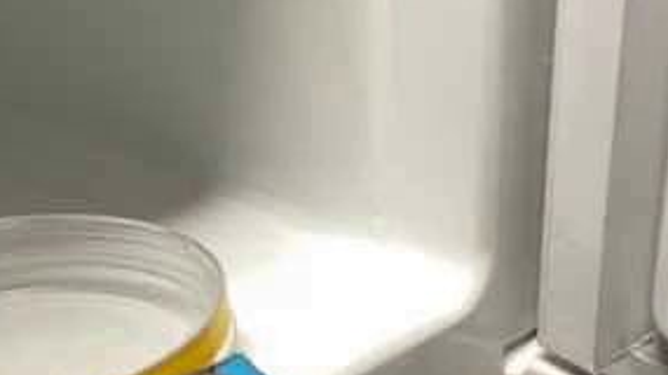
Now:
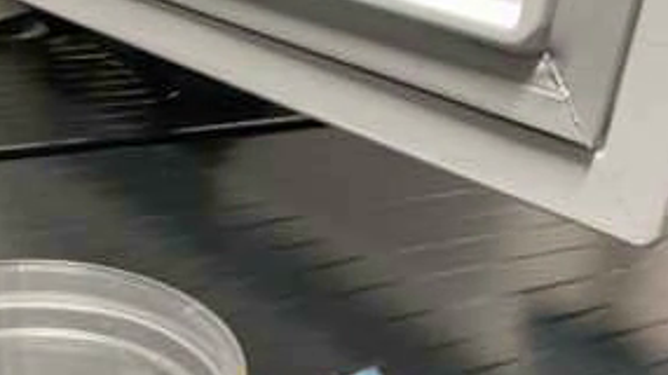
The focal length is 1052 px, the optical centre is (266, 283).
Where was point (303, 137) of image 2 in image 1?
out of view
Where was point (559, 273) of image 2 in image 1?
out of view
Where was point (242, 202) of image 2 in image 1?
out of view
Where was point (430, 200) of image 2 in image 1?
out of view
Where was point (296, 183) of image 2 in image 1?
out of view
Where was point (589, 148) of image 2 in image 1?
out of view
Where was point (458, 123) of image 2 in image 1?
out of view
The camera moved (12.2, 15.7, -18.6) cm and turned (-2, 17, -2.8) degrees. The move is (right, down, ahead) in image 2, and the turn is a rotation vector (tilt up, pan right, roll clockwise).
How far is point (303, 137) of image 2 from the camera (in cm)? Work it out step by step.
Match in image 1: out of view, so can't triangulate
Estimated depth ≈ 41.2 cm
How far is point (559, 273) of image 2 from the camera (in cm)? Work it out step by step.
Match in image 1: out of view, so can't triangulate
Estimated depth ≈ 31.6 cm
